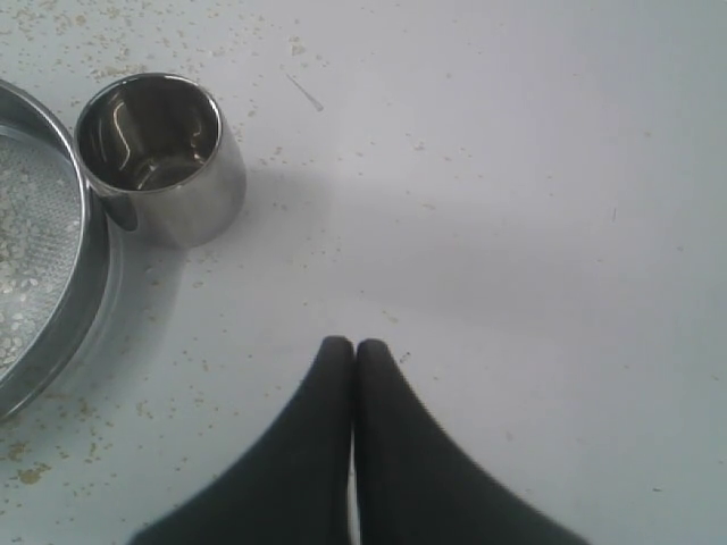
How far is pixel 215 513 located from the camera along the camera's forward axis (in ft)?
0.207

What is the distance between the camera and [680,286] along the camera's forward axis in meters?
0.334

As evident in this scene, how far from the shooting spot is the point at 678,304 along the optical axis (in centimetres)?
32.9

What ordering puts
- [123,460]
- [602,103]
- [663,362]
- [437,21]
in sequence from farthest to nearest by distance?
[437,21] → [602,103] → [663,362] → [123,460]

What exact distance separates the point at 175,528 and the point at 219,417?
24.8 centimetres

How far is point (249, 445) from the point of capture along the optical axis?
28.9 cm

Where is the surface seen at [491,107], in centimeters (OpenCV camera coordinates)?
(8.9, -9.9, 38.9)

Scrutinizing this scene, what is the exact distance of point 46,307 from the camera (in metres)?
0.315

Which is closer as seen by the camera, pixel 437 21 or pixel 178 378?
pixel 178 378

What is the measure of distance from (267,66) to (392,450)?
0.365 meters

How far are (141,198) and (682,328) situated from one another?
0.986ft

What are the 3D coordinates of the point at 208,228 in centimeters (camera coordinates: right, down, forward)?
(-8.5, -1.1, 30.8)

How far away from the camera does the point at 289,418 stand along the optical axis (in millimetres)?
88

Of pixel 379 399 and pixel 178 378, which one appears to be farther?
pixel 178 378

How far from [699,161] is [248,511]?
1.307ft

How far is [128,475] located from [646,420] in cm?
26.9

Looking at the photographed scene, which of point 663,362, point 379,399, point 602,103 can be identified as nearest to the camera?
point 379,399

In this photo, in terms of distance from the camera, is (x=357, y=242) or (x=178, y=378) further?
(x=357, y=242)

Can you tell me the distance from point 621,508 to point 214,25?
1.313 feet

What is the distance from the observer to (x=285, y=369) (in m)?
0.306

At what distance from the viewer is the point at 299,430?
0.274ft

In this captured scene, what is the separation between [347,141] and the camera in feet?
1.224

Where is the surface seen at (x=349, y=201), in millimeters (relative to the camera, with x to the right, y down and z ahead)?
(-9, -30, 353)
